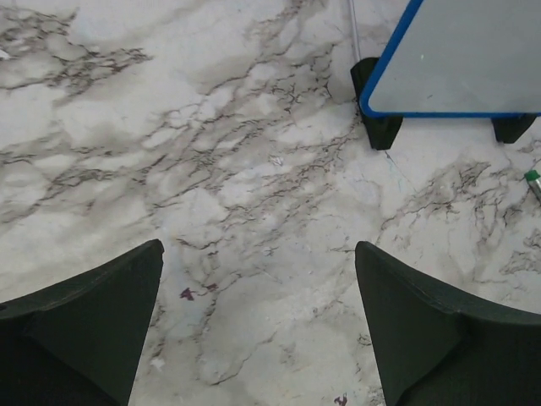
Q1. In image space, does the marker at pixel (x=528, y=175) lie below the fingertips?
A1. no

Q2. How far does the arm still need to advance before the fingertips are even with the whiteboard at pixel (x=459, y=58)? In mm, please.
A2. approximately 134mm

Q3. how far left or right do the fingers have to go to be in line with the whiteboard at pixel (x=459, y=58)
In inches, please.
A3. 5.1in right

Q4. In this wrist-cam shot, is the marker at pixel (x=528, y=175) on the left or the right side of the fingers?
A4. right

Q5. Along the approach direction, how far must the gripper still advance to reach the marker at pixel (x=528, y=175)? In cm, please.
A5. approximately 14.3cm

